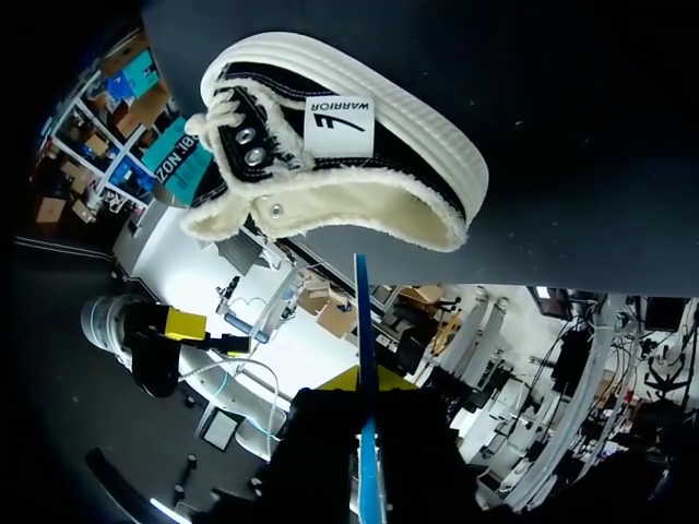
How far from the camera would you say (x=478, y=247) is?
19.2 centimetres

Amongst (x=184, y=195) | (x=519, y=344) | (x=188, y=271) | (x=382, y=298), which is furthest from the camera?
(x=188, y=271)

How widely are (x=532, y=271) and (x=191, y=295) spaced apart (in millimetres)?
3764

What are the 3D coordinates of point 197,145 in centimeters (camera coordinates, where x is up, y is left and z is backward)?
(28.8, 36.2, -33.6)

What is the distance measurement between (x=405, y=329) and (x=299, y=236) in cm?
213.7

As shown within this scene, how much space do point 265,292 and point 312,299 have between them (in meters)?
1.428

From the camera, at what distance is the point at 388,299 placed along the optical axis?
1.544m

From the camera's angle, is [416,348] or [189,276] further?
[189,276]

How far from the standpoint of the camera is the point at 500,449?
2708 mm

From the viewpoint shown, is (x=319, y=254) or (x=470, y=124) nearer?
(x=470, y=124)

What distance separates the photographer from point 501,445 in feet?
8.913

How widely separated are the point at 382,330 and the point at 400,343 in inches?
16.66

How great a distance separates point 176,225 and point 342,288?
314.2 centimetres

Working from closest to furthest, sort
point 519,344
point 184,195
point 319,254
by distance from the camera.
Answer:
point 184,195
point 319,254
point 519,344

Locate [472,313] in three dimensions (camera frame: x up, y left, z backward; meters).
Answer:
(-0.316, -0.970, -1.879)

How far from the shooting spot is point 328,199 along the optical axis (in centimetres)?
16.2

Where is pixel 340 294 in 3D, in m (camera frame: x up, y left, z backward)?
(-0.107, 0.162, -1.567)

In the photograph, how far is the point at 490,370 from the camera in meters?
2.916

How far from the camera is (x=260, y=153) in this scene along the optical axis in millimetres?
93

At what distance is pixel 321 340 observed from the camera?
3.113m

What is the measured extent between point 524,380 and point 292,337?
156.52 inches

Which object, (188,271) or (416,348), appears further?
(188,271)

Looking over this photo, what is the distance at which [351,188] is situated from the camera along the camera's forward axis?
0.529ft
